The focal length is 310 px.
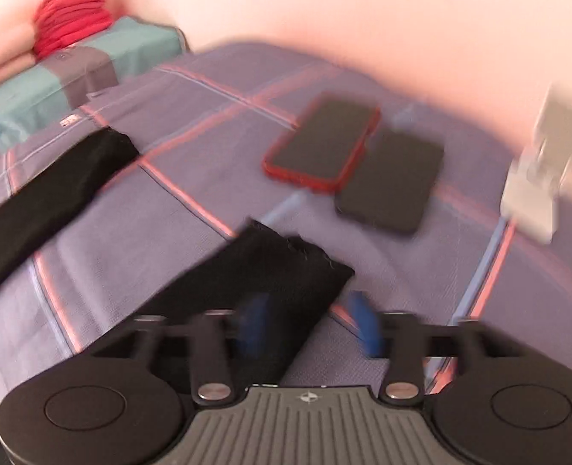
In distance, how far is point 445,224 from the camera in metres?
0.26

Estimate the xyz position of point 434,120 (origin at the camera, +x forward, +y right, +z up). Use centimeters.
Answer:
(37.7, 19.8, 15.0)

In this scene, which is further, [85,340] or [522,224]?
[522,224]

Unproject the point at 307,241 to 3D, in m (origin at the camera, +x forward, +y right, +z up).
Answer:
(0.244, 0.017, -0.007)

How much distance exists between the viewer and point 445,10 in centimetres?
35.6

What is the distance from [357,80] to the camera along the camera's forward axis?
0.45 m

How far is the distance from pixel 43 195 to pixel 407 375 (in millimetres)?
367

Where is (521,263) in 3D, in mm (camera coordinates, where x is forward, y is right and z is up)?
(224, 205, -30)

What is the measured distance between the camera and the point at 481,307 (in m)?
0.20

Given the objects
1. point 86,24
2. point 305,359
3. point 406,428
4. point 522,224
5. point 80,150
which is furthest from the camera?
point 86,24

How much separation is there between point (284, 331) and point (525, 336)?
0.18m

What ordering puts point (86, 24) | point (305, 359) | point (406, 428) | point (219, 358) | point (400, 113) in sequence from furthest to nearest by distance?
point (86, 24), point (400, 113), point (305, 359), point (219, 358), point (406, 428)

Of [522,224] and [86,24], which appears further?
[86,24]

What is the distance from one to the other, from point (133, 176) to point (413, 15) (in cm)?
47.1

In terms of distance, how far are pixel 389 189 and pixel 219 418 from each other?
0.848 ft

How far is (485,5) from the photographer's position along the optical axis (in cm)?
30.9

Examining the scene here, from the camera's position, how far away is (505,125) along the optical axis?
398mm

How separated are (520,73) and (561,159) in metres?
0.16

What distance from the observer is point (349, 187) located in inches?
10.90

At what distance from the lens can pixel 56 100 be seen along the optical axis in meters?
0.64

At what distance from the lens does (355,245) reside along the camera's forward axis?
0.793 ft

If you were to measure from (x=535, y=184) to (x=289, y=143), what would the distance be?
0.955 feet

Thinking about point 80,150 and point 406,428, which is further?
point 80,150
